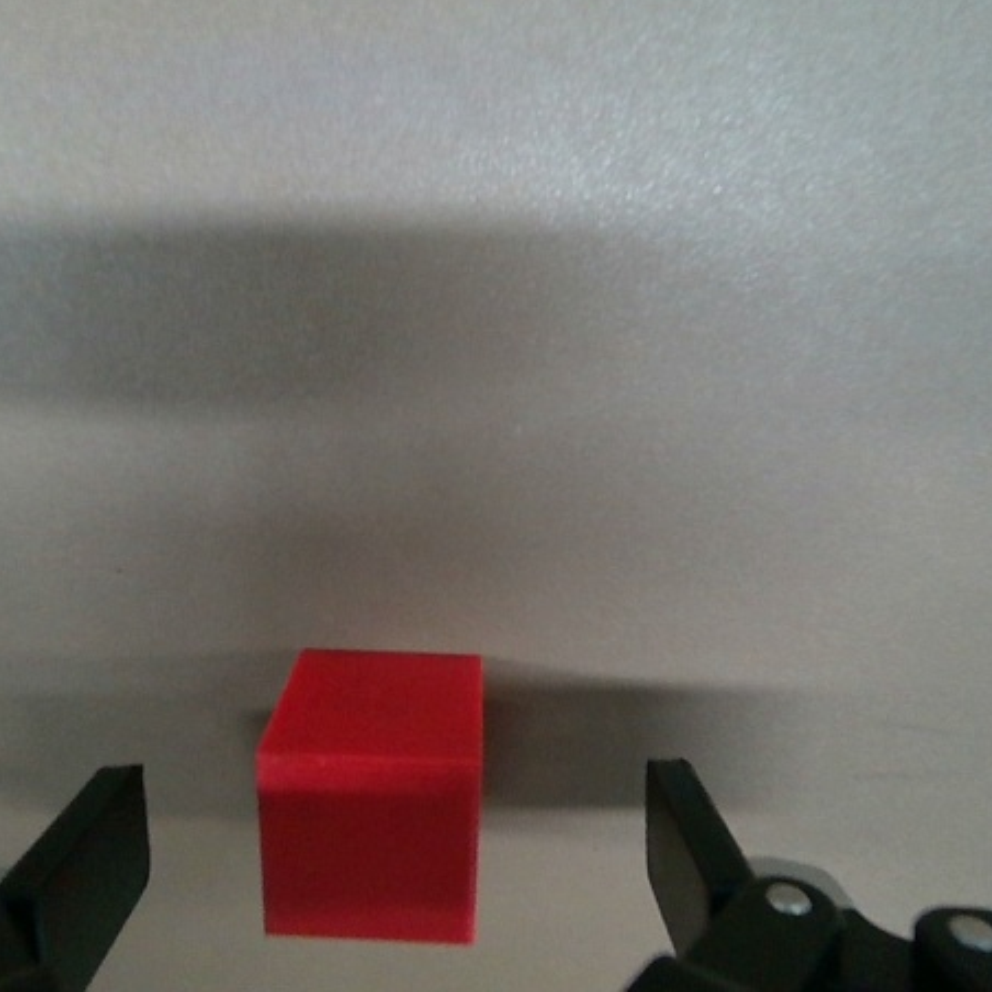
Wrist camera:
The red cube at pixel <369, 821> is roughly 0.035 m across.
